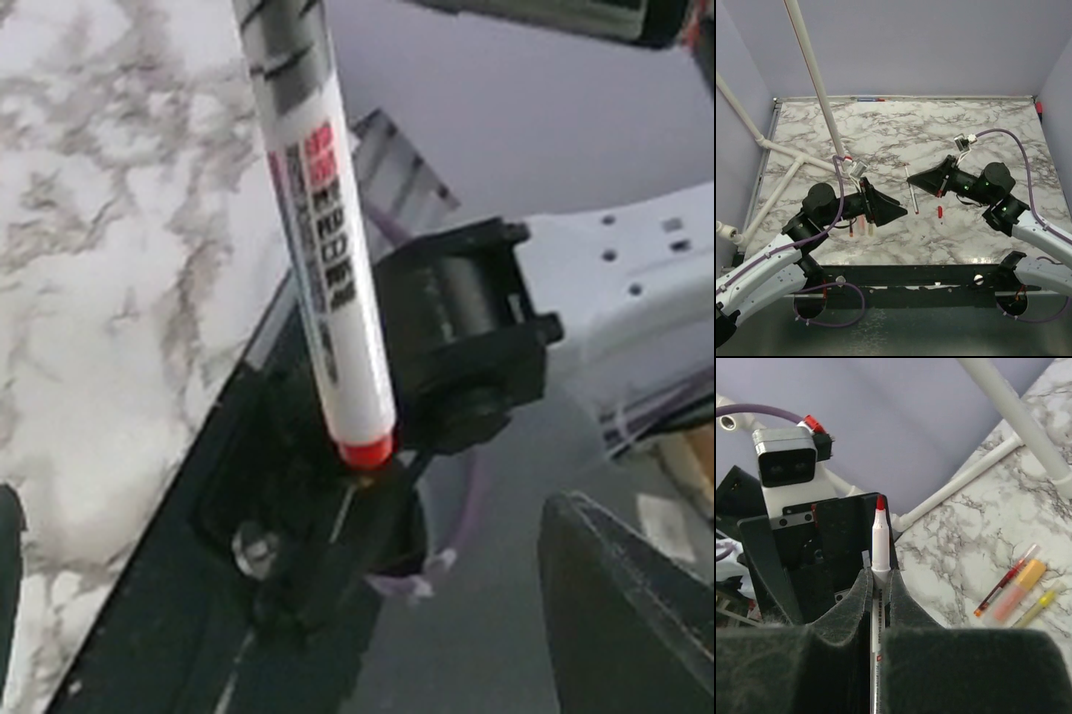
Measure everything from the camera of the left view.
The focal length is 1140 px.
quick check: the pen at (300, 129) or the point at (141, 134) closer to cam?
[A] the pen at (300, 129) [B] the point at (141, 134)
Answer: A
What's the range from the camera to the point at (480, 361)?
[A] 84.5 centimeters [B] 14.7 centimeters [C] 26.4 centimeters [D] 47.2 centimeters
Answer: D
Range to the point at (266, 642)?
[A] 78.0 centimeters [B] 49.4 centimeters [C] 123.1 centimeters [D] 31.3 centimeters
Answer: B
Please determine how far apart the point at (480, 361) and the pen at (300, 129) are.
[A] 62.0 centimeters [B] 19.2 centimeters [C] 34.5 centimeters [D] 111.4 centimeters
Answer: C
